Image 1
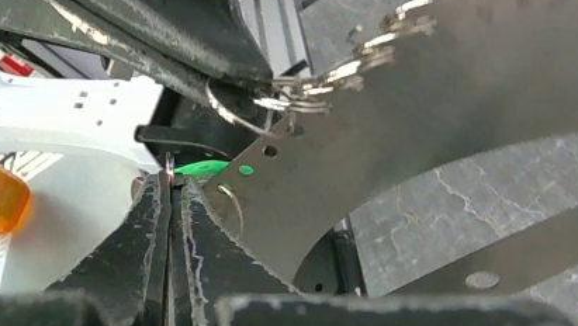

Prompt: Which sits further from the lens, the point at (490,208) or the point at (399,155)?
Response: the point at (490,208)

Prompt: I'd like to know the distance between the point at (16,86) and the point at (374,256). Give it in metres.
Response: about 0.305 m

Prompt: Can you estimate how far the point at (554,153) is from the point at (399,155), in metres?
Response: about 0.274 m

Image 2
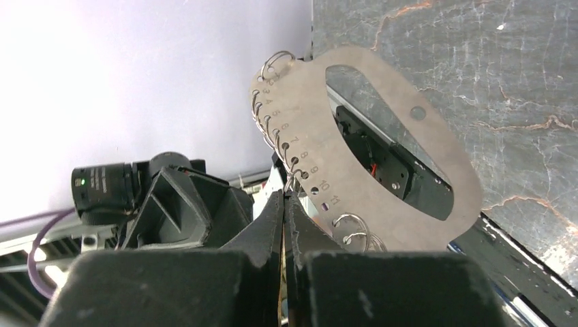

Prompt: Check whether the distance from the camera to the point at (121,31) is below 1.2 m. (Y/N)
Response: Y

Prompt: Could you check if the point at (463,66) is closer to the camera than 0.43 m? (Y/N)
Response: Y

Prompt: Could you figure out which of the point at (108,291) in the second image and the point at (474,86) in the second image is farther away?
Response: the point at (474,86) in the second image

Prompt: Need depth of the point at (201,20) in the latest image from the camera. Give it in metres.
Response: about 0.563 m

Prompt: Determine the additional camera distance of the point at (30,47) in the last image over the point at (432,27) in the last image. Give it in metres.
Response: about 0.211 m

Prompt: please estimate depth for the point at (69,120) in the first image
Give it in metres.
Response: about 0.426 m

